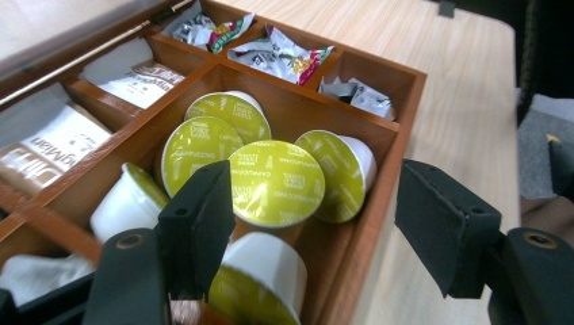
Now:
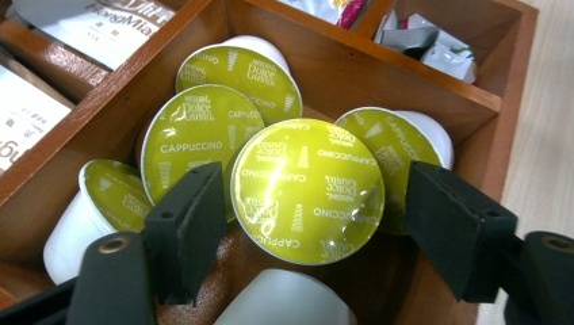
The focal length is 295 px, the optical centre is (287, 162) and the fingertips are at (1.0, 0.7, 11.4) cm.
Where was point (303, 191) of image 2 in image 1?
[268, 181]
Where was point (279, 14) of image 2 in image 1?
[255, 76]
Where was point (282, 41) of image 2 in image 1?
[257, 93]
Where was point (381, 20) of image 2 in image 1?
[321, 79]
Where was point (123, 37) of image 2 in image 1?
[150, 91]
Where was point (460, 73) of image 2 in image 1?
[381, 113]
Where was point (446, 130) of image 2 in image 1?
[370, 149]
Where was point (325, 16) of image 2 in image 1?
[288, 79]
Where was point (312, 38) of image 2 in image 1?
[276, 91]
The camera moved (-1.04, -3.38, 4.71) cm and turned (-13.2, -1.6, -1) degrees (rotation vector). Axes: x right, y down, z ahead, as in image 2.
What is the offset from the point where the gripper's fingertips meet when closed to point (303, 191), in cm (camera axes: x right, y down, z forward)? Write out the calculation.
Same point in image 1: (268, 181)
Lens distortion: small
With the camera's turn undone = (268, 181) rotated by (13.2, 1.6, 1) degrees = (276, 112)
Parallax in y = 112 - 191 = -79 px
Pixels from centre = 112 - 162 = -50 px
Depth = (focal length * move down - pixels from centre * move ahead) / parallax = (295 * (-3.38) - (-50) * 4.71) / (-79) = (-997.1 - (-235.5)) / (-79) = -761.6 / (-79) = 9.6 cm
Right of the camera = (x - centre x) * depth / focal length = (303 - 287) * 9.6 / 295 = 0.5 cm
Down from the camera = (y - centre y) * depth / focal length = (191 - 162) * 9.6 / 295 = 0.9 cm
Offset = (right, down, depth) - fingertips = (0.5, 0.9, 9.6) - (1.0, 0.7, 11.4) = (-0.5, 0.2, -1.8) cm
Between the fingers? yes
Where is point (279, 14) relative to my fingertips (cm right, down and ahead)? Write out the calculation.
Same point in image 1: (255, 76)
Lens distortion: small
With the camera's turn undone = (255, 76) rotated by (13.2, 1.6, 1) degrees = (263, -5)
Parallax in y = -5 - 14 = -19 px
Pixels from centre = -5 - 162 = -167 px
Depth = (focal length * move down - pixels from centre * move ahead) / parallax = (295 * (-3.38) - (-167) * 4.71) / (-19) = (-997.1 - (-786.57)) / (-19) = -210.53 / (-19) = 11.1 cm
Right of the camera = (x - centre x) * depth / focal length = (279 - 287) * 11.1 / 295 = -0.3 cm
Down from the camera = (y - centre y) * depth / focal length = (14 - 162) * 11.1 / 295 = -5.6 cm
Offset = (right, down, depth) - fingertips = (-0.3, -5.6, 11.1) - (1.0, 0.7, 11.4) = (-1.3, -6.3, -0.3) cm
Between the fingers? no
